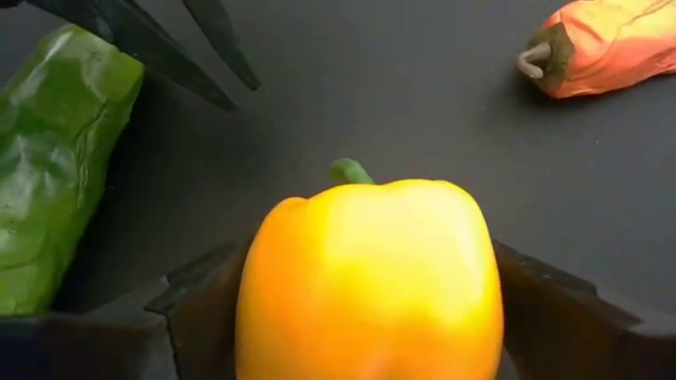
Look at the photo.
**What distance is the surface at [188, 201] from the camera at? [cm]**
In this image, the depth of the surface at [188, 201] is roughly 15.4 centimeters.

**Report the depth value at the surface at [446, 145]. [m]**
The range from the camera to the surface at [446, 145] is 0.155 meters.

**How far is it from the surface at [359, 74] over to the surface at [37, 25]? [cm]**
Measured point to point, the surface at [359, 74] and the surface at [37, 25] are 17.7 centimeters apart.

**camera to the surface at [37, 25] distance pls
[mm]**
The camera is separated from the surface at [37, 25] by 184 millimeters.

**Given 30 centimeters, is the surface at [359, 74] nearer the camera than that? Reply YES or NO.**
YES

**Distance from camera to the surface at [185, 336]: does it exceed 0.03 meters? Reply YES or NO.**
YES

